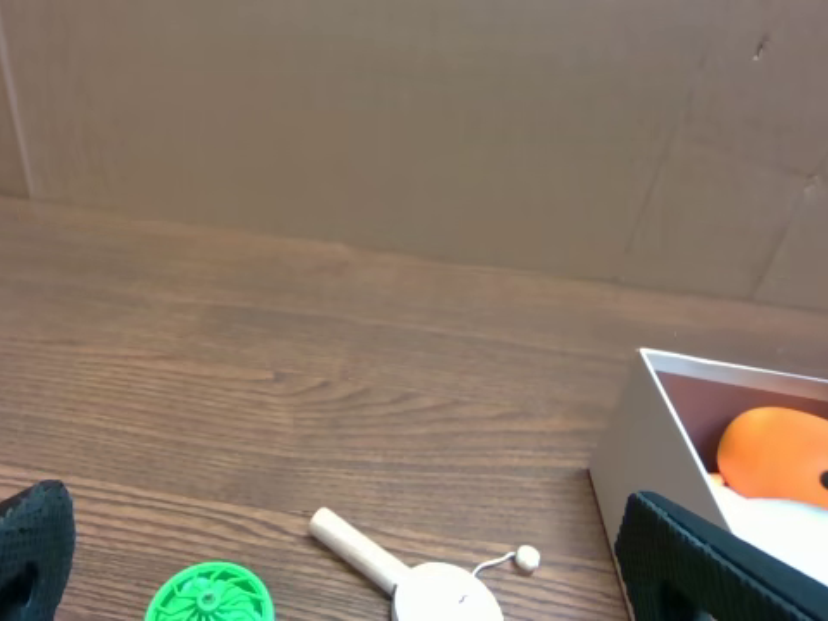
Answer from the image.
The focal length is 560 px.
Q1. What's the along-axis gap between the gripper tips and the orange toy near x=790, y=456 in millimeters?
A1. Approx. 154 mm.

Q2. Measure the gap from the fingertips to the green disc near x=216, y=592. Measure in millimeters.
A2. About 170 mm from the green disc near x=216, y=592.

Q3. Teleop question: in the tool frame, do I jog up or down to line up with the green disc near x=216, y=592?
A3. In the gripper's own frame, pointing straight at the green disc near x=216, y=592 requires the gripper to move down.

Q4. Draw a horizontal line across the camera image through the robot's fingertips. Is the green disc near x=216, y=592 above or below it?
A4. In the camera image, the green disc near x=216, y=592 is below the robot's fingertips.

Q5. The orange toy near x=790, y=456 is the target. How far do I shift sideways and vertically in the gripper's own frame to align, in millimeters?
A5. The gripper should go 227 mm right and 120 mm down.

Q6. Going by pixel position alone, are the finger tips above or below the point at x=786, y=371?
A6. In the picture, the finger tips are below the point at x=786, y=371.

